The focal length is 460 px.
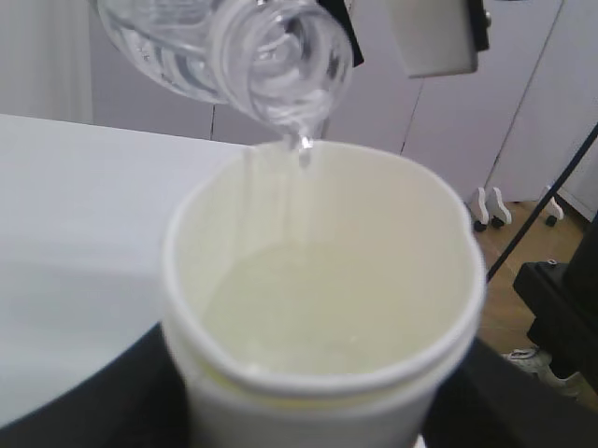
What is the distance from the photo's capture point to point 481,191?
2323mm

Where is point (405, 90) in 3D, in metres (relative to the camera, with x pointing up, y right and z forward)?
(0.467, 0.417, 1.816)

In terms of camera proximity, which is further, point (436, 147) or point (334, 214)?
point (436, 147)

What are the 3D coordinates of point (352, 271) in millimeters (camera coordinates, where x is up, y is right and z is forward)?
(-18, 16, 135)

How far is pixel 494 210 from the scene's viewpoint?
94.84 inches

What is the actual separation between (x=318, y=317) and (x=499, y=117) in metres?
2.184

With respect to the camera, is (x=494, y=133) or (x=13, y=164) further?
(x=494, y=133)

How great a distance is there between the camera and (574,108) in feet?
7.223

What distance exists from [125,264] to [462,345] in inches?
9.85

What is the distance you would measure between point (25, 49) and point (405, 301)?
3.977ft

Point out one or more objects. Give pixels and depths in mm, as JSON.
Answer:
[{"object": "cup", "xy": [322, 300], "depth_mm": 137}]

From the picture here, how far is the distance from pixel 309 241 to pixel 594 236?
25.6 cm

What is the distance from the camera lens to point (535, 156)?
231.3cm

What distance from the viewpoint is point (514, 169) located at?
2323mm

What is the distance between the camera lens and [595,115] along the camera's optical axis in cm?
227.2

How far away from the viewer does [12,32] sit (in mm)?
1002

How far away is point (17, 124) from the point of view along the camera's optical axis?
43.5 centimetres

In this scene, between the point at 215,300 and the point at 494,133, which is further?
the point at 494,133
